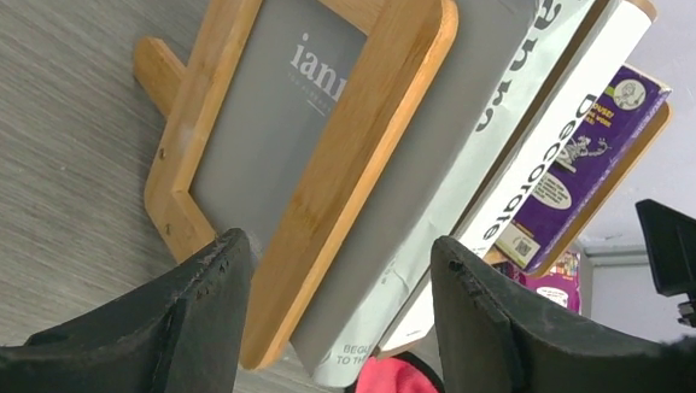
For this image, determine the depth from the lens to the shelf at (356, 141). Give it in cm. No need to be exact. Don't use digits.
twenty centimetres
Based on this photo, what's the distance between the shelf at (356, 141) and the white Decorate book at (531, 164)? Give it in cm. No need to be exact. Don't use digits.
nine centimetres
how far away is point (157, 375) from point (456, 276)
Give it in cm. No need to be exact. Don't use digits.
six centimetres
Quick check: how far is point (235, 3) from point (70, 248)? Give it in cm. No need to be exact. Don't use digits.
eighteen centimetres
